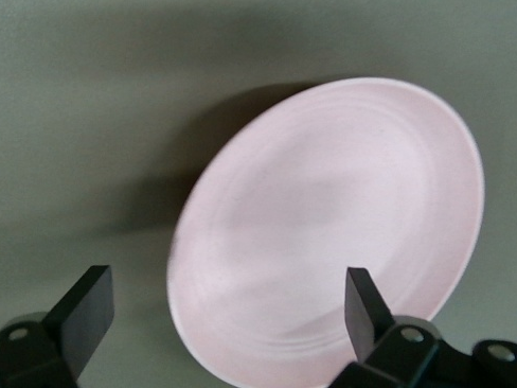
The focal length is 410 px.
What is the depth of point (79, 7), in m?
0.18
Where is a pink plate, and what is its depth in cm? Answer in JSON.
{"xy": [336, 218], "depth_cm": 25.0}
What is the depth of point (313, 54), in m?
0.22
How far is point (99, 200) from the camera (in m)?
0.21
